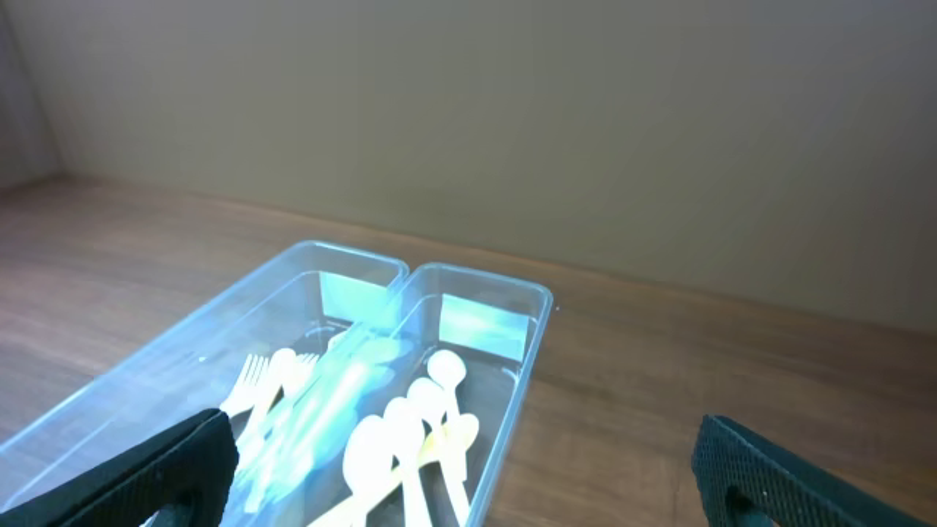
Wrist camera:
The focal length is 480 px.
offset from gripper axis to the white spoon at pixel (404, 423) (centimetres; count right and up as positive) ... [-5.0, -20.8]
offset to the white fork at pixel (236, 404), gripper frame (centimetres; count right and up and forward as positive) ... [-20.6, -22.1, 25.8]
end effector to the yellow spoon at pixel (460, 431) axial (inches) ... 8.8
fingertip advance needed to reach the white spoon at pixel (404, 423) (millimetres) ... 223
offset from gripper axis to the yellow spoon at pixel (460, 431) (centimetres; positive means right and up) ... [-0.5, -21.5]
